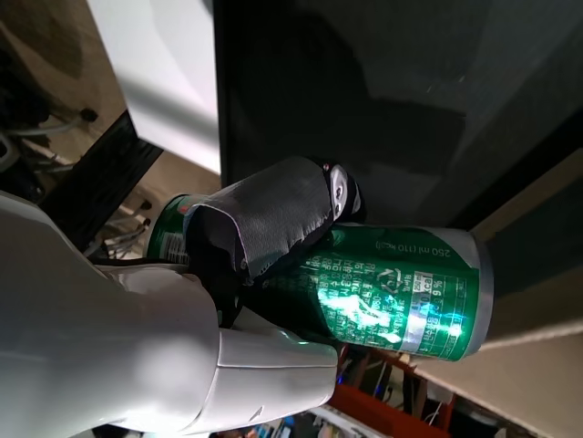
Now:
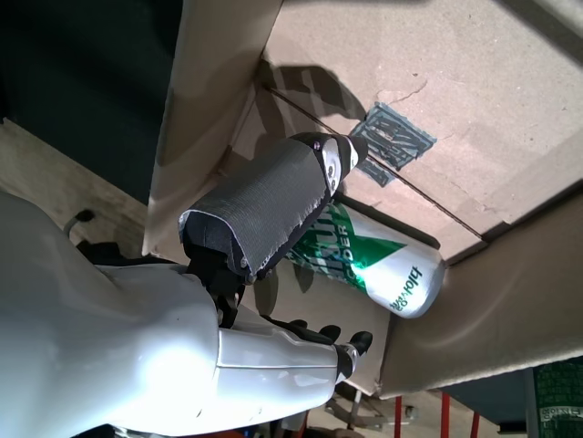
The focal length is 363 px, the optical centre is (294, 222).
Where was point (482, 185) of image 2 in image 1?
out of view
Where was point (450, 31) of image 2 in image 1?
out of view
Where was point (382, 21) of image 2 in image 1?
out of view
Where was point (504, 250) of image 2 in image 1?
out of view
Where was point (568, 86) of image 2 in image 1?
out of view
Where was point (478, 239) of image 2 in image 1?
out of view
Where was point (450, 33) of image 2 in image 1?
out of view
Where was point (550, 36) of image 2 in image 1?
out of view
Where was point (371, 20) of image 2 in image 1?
out of view
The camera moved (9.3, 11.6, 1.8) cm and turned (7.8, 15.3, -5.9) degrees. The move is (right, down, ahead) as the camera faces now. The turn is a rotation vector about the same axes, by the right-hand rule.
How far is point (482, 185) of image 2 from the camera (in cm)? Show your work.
In image 1: out of view, so can't triangulate
Depth by eye ≈ 20.4 cm
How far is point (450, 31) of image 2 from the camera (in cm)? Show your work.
In image 1: out of view, so can't triangulate
Depth by eye ≈ 16.0 cm
